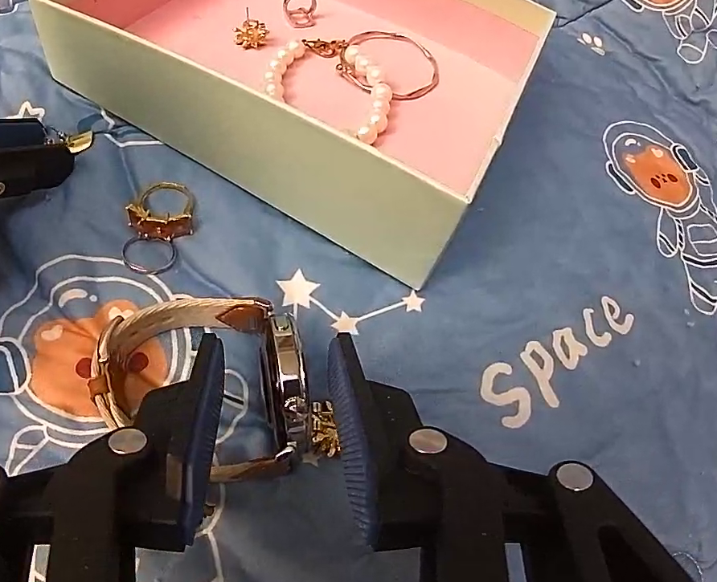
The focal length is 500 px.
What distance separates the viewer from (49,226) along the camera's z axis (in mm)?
153

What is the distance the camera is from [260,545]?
122 millimetres

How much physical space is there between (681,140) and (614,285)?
0.139 metres

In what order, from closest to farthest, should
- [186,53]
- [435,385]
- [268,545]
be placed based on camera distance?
[268,545] < [435,385] < [186,53]

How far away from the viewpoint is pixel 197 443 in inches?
3.19

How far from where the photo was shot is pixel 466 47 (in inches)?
9.38

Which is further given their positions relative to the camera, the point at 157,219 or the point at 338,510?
the point at 157,219

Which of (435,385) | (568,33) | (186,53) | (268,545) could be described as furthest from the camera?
(568,33)

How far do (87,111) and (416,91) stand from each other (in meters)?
0.153

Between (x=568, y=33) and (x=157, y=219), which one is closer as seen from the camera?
(x=157, y=219)

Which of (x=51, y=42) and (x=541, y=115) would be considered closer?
(x=51, y=42)

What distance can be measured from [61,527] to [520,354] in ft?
0.476

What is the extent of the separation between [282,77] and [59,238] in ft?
0.408

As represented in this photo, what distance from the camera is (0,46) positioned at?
18.3cm

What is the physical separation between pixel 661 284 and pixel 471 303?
94mm

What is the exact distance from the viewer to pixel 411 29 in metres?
0.244

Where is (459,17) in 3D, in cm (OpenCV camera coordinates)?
(5.8, -13.9, 22.6)

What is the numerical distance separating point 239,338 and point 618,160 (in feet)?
0.657

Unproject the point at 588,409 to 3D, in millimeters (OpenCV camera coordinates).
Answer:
(81, 43, 157)

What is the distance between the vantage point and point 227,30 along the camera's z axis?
0.732ft

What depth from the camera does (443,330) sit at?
16.5 centimetres

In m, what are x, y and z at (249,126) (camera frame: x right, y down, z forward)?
(-0.034, -0.052, 0.146)

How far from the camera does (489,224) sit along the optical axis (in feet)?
0.620
